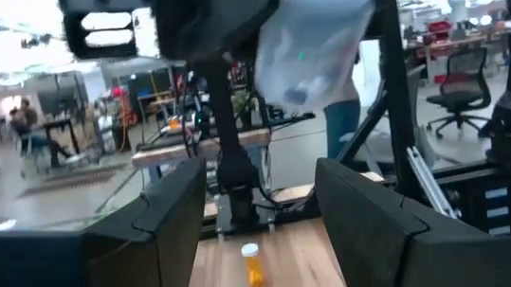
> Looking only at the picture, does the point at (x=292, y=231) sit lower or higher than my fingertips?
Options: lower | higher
lower
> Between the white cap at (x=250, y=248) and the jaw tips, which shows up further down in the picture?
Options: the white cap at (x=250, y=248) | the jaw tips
the white cap at (x=250, y=248)
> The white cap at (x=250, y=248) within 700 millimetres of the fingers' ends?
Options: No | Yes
Yes
